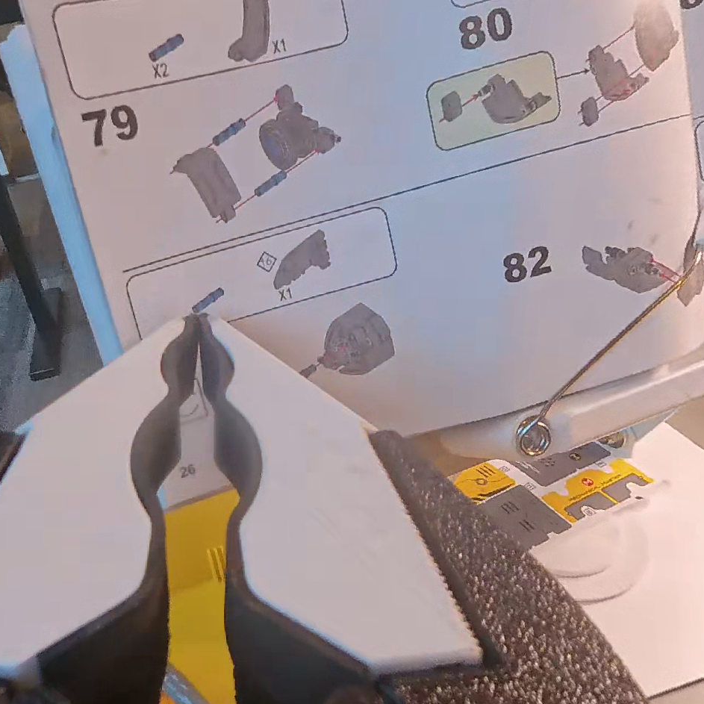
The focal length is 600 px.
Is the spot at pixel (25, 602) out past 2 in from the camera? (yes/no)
Yes.
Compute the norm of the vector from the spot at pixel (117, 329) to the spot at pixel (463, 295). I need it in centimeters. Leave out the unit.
9.2
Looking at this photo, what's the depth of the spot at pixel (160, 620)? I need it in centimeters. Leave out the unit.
6.7
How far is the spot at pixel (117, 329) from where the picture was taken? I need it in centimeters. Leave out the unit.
13.8
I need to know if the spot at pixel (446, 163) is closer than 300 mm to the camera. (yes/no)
Yes.
